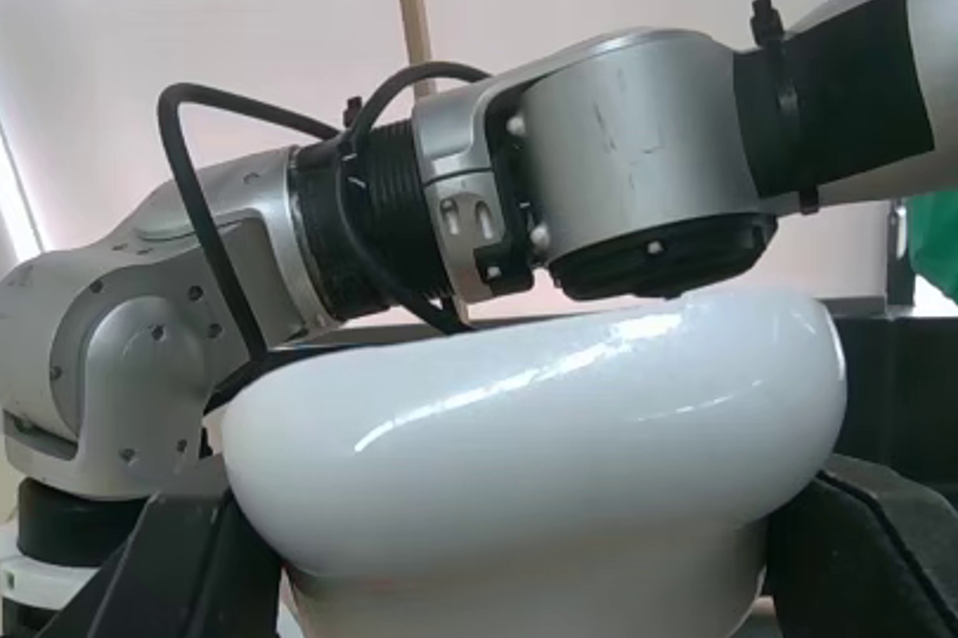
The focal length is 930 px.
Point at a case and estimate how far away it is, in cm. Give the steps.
Location: (535, 490)
Opposite edges: (277, 547), (821, 462)
Apparent size = √((821 − 277)² + (547 − 462)²) = 551 px
Real size ≈ 4.7 cm
Depth = focal length × real size / apparent size = 930 × 4.7 / 551 = 7.9 cm
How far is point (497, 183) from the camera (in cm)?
25.7
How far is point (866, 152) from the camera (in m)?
0.240
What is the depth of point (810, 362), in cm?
7.7
